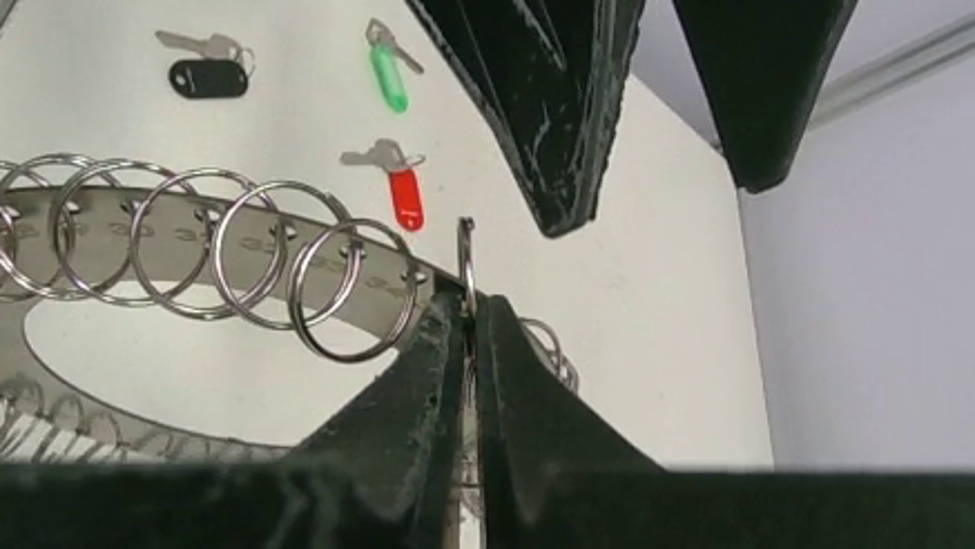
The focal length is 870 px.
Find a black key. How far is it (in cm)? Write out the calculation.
Pixel: (201, 81)
Opposite edges: (170, 79), (248, 79)
Apparent span = 248 − 170 = 78 px
Real span ≈ 4.5 cm
Distance = focal length × real span ÷ apparent span = 870 × 4.5 ÷ 78 = 50.2 cm
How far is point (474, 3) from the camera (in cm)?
19.2
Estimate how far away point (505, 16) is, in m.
0.187
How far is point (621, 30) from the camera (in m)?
0.170
